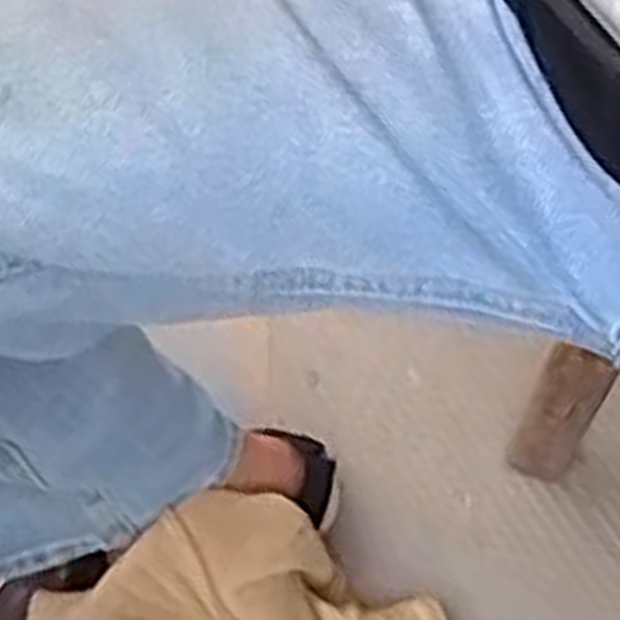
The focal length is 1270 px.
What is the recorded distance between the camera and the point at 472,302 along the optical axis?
465 millimetres

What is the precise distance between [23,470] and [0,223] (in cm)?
20.5

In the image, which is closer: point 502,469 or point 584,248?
point 584,248

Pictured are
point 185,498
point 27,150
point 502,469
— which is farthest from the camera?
point 502,469

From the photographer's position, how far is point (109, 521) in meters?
0.673

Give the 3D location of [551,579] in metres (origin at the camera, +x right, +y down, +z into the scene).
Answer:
(0.147, 0.163, 0.774)

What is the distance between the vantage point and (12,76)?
42.6cm

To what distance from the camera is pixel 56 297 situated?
470 millimetres

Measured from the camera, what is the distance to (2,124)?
426mm

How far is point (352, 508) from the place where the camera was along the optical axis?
0.807 metres

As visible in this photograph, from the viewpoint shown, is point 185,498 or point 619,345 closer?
point 619,345

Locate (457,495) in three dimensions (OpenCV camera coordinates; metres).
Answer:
(0.093, 0.116, 0.802)

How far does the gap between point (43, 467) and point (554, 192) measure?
0.289 metres

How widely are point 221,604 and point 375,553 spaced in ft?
0.465

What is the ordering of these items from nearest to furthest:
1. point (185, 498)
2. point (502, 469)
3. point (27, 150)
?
point (27, 150) → point (185, 498) → point (502, 469)

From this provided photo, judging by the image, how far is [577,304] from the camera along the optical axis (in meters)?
0.455

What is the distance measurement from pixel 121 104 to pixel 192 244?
54 millimetres

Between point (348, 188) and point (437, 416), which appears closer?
point (348, 188)

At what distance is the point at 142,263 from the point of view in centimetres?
44.4

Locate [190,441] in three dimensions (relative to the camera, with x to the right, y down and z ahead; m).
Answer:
(-0.062, 0.068, 0.671)

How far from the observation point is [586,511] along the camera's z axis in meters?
0.782

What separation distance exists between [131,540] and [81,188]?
299 millimetres

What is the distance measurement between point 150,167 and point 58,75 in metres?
0.044
